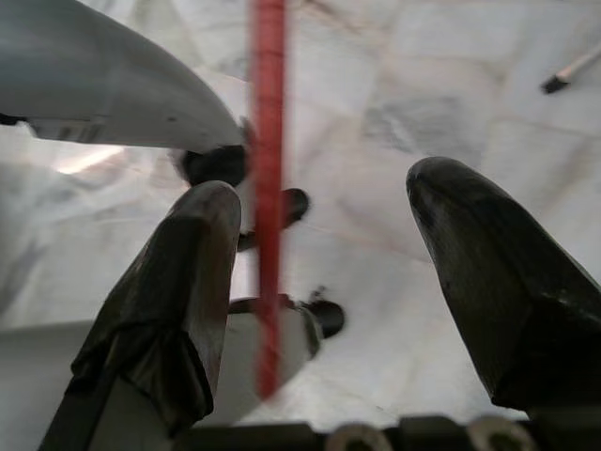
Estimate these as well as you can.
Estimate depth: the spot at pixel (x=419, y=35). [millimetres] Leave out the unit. 796
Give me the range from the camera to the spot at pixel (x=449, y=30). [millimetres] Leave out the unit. 792
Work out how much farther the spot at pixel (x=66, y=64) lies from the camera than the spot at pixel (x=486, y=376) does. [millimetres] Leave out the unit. 183
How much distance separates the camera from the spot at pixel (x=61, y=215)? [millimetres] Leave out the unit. 920
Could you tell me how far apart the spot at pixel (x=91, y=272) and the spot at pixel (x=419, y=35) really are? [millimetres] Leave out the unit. 901
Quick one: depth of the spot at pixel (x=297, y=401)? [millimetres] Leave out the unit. 666
